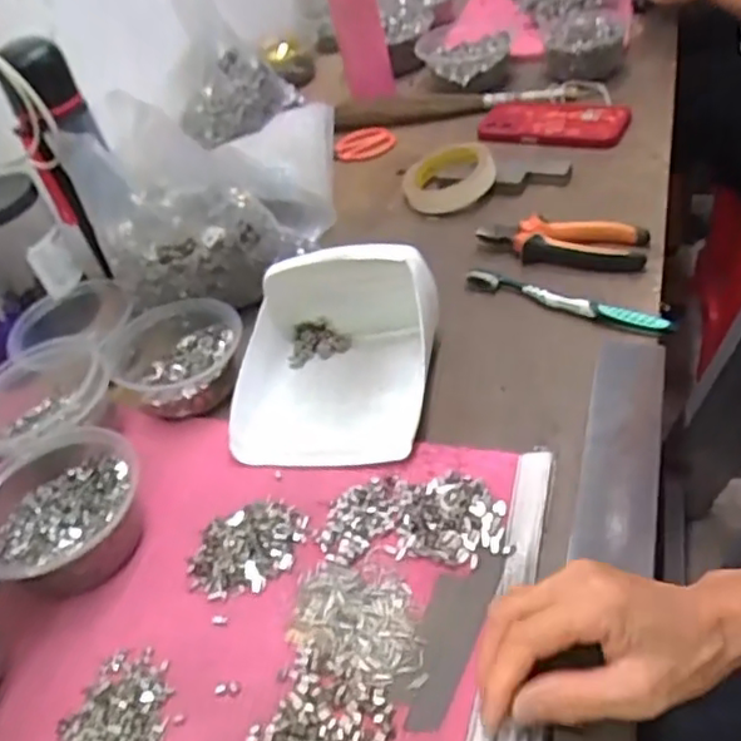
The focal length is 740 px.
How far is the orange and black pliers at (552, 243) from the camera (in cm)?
68.2
